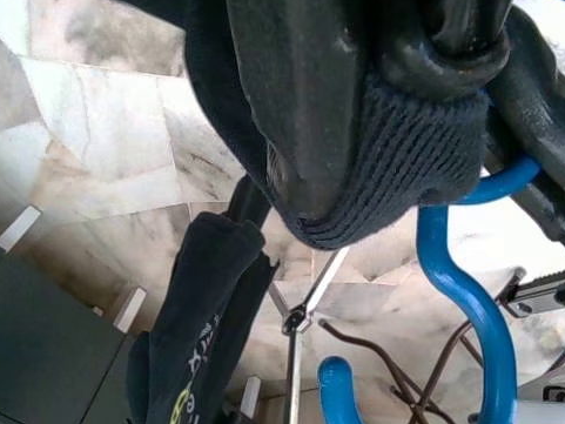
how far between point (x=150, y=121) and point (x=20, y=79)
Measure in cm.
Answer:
30 cm.
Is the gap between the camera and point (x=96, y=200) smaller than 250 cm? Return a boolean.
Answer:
True
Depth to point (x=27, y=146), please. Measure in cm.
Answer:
122 cm.
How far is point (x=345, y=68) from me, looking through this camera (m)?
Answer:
0.08 m.
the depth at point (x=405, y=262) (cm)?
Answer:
124 cm.
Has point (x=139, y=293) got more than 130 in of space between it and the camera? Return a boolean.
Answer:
False
